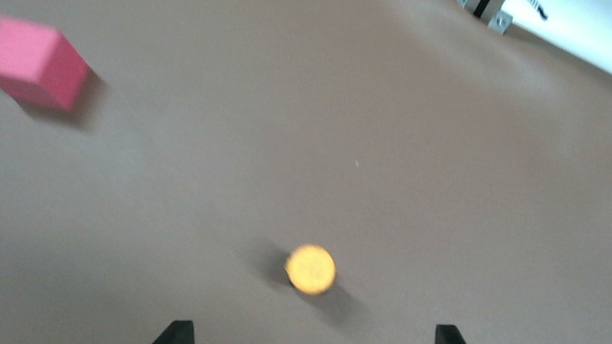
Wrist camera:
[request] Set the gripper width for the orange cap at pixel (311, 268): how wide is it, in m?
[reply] approx. 0.039 m
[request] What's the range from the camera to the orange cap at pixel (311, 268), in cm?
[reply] approx. 33.1 cm
